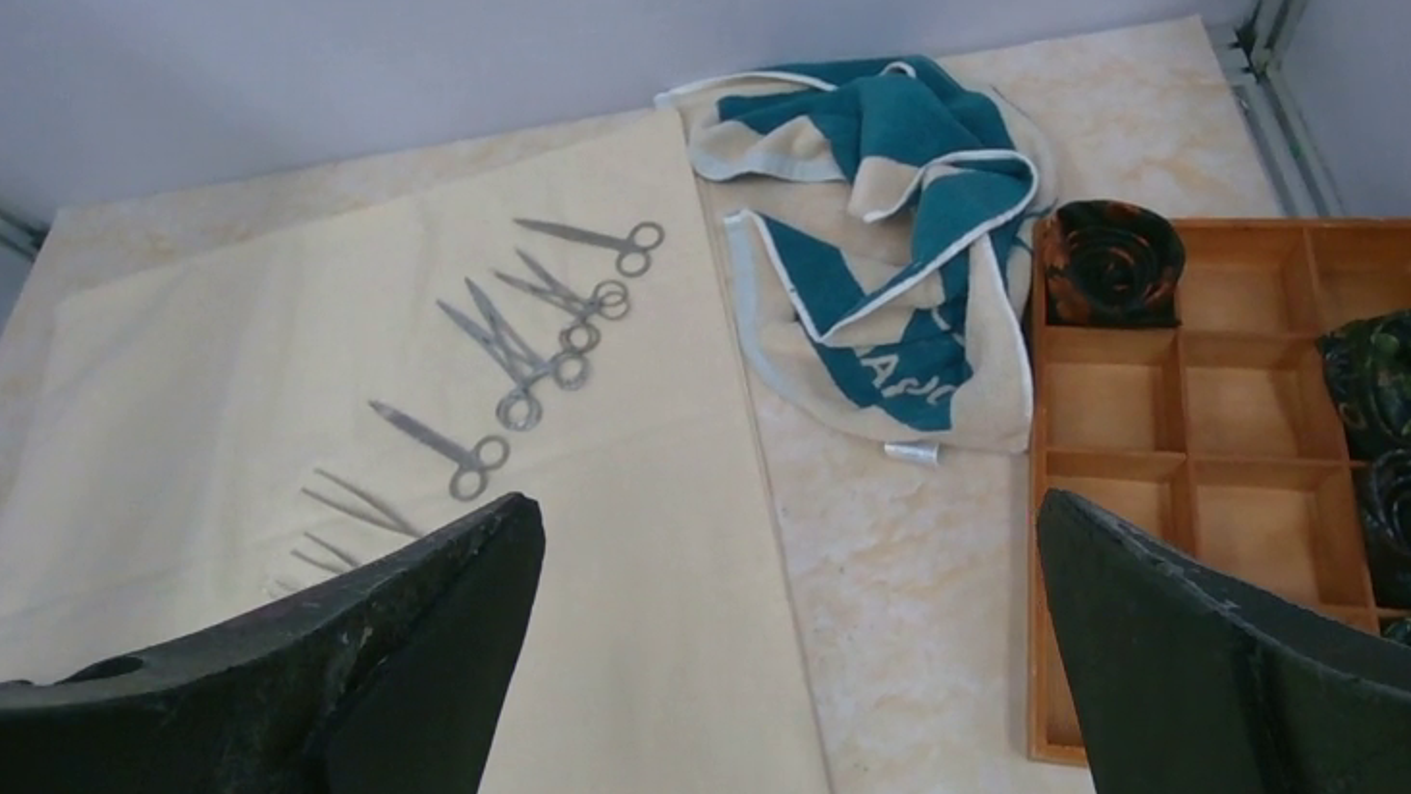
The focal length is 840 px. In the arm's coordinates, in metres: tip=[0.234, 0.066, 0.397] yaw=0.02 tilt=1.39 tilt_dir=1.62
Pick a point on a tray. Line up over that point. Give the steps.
Tray: at (1186, 428)
Where the gripper would land: (909, 755)
Offset right in the picture ≈ 0.176 m
Offset up in the picture ≈ 0.167 m
Picture right, in the arm's axes = (cos(yaw), sin(yaw)) = (cos(0.02), sin(0.02)) = (1.000, 0.020)
Picture up, in the arm's axes = (-sin(yaw), cos(yaw)) = (-0.020, 1.000)
Move = offset right × picture right + offset up × picture up = 0.176 × (1.000, 0.020) + 0.167 × (-0.020, 1.000) = (0.173, 0.171) m
Goal = tip + move = (0.234, 0.066) + (0.173, 0.171) = (0.407, 0.237) m
Length of the move = √(0.173² + 0.171²) = 0.243 m
Already lined up (within 0.02 m)? 0.243 ≥ 0.02, so no
